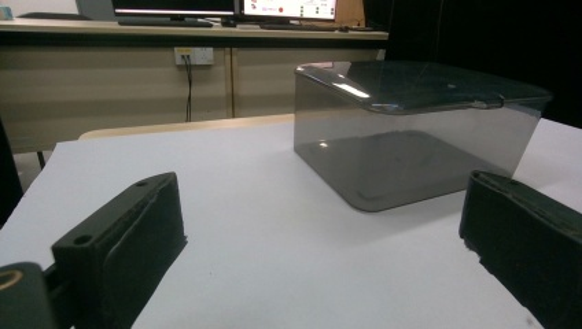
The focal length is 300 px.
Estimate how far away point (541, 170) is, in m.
0.37
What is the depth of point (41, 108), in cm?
120.8
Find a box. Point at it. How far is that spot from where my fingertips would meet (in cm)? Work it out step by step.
Where the fingertips would meet: pixel (316, 184), depth ≈ 11.4 cm
Box: pixel (413, 130), depth ≈ 24.4 cm
Forward = object depth - fingertip depth = 24.4 - 11.4 = 13.0 cm
Right of the fingertips ≈ 9.1 cm
Down from the fingertips ≈ -3.5 cm
Straight-line distance = √(forward² + right² + down²) = √(13.0² + 9.1² + (-3.5)²) = 16.2 cm
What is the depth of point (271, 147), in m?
0.39
